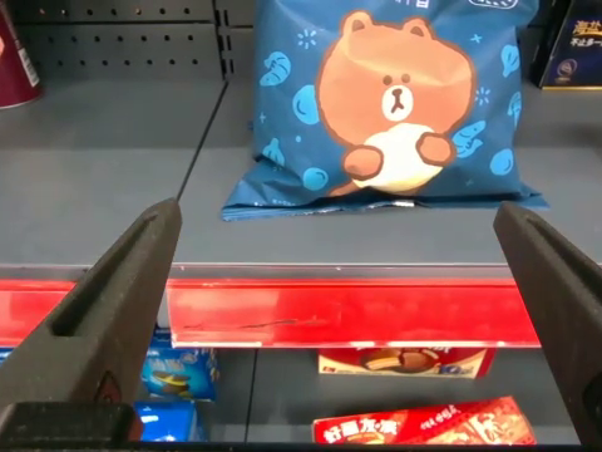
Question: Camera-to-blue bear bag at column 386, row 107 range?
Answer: 22.4 cm

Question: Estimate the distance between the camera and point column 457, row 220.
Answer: 25.7 cm

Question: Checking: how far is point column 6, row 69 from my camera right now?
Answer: 37.1 cm

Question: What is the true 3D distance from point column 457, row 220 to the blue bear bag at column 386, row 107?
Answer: 8.7 cm

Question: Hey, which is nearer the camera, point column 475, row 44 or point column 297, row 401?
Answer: point column 475, row 44

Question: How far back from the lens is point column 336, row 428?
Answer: 46.7 cm

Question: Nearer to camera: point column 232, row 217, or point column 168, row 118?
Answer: point column 232, row 217

